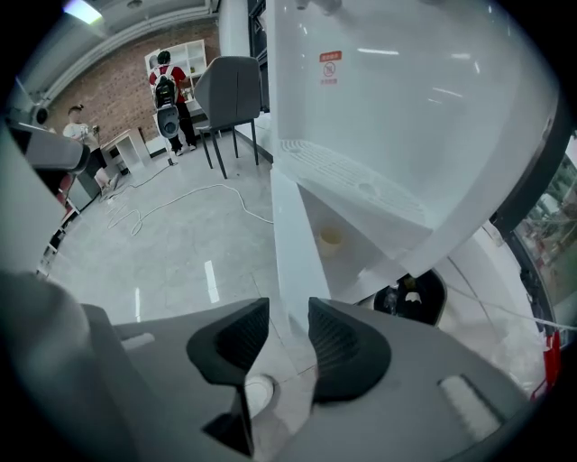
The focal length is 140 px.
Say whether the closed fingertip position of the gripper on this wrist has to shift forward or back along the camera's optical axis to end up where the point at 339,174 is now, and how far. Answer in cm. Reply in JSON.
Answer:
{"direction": "forward", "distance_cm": 2.1}

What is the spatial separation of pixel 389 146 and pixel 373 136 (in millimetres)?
21

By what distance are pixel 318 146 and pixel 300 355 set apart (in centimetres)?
55.6

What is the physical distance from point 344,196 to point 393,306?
0.37 m

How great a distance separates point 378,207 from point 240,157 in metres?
1.59

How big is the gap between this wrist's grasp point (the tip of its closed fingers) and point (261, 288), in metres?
0.44

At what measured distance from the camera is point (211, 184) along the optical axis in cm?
100.5

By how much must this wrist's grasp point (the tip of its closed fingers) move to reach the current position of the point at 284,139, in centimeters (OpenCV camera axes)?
(0.3, -20.5, 9.9)

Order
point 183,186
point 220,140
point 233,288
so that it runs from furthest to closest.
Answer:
1. point 220,140
2. point 183,186
3. point 233,288

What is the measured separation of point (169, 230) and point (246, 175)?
2.334 feet

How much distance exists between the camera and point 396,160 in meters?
0.10

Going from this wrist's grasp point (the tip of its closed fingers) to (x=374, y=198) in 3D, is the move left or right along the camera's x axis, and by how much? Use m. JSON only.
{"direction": "right", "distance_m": 0.083}

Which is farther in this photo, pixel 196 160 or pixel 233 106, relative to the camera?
pixel 196 160

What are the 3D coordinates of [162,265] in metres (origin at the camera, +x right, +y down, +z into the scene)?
(-0.633, 0.186, 0.540)

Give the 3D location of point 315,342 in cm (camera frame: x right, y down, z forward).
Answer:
(2.4, 9.2, 9.0)

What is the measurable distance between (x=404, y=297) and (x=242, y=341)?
439mm

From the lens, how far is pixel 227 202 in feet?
2.76

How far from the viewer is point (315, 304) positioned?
0.312 ft

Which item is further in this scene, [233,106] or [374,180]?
[233,106]

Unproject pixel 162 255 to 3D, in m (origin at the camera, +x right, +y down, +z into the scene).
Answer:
(-0.666, 0.142, 0.575)

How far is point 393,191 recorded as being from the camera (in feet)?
0.35

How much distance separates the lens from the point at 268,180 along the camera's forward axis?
100.6 centimetres

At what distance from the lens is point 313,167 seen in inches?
5.54

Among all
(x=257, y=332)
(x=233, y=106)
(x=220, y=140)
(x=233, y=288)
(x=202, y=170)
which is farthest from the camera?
(x=220, y=140)

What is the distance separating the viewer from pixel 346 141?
0.14 m

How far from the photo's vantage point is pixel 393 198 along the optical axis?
0.10 metres

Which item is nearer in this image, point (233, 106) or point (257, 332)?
point (257, 332)
